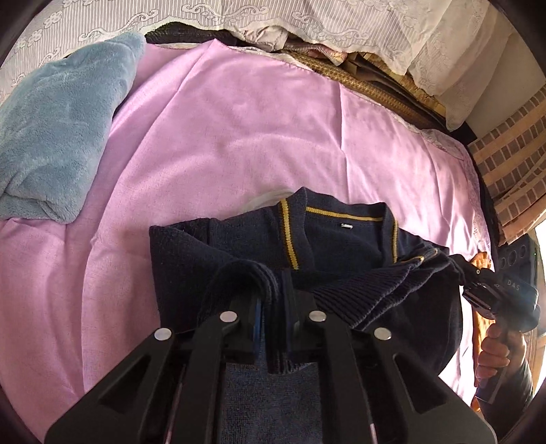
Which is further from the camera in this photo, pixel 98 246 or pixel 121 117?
pixel 121 117

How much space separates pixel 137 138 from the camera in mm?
176

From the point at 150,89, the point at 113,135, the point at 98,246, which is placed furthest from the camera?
the point at 150,89

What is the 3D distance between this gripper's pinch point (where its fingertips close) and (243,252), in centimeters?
3.7

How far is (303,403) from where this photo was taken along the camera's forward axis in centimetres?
11.3

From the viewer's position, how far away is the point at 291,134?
249 millimetres

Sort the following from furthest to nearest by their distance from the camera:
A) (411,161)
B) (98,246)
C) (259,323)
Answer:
(411,161)
(98,246)
(259,323)

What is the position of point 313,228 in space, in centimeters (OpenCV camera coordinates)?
(4.1, 0.3, 19.4)

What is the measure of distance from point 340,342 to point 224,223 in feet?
0.40

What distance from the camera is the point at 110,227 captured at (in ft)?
0.43

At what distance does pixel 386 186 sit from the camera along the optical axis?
0.918ft

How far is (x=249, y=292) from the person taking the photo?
0.331ft

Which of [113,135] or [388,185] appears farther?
[388,185]

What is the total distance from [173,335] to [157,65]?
336 mm

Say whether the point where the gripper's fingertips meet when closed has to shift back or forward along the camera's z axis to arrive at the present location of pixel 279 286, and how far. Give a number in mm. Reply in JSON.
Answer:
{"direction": "back", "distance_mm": 26}

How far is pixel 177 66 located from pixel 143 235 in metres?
0.25

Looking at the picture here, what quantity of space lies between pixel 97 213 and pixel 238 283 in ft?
0.46

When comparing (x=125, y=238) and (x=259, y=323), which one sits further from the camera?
(x=125, y=238)

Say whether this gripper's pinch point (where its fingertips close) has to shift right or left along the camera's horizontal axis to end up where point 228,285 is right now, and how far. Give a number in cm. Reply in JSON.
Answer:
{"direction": "left", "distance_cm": 2.1}

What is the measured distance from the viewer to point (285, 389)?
115 millimetres

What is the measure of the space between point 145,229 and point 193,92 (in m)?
0.20

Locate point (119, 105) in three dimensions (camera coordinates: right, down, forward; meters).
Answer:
(-0.182, -0.145, 0.174)

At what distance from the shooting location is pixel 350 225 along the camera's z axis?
0.695ft

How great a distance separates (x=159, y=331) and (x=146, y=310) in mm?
75

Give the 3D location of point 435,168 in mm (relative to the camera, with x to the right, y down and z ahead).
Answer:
(378, -128, 355)

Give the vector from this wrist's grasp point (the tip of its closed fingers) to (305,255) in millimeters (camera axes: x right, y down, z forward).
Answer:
(31, -9, 48)

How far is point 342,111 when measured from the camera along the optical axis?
0.956ft
